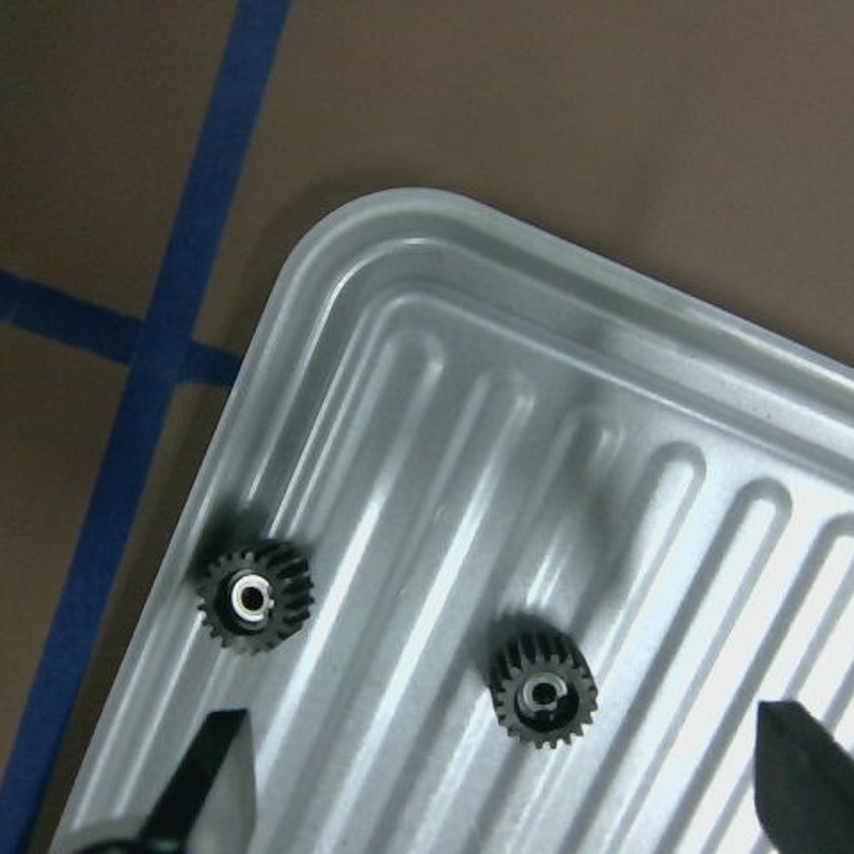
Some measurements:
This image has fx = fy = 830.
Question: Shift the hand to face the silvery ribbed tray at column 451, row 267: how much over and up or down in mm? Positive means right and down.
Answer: [-9, -89]

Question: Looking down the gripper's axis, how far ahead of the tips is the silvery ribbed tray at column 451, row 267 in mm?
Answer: 17

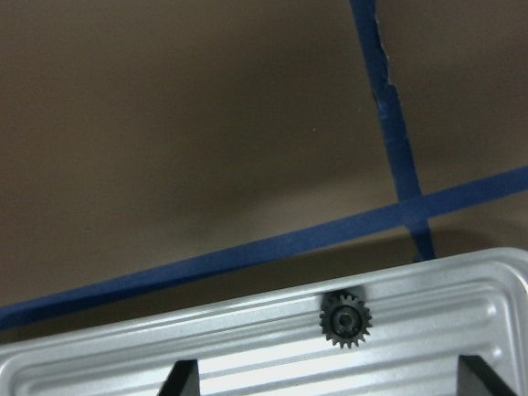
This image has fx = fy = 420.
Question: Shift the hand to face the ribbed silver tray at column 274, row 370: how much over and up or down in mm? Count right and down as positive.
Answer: [-21, 14]

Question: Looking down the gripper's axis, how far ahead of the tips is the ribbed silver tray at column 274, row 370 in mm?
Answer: 25

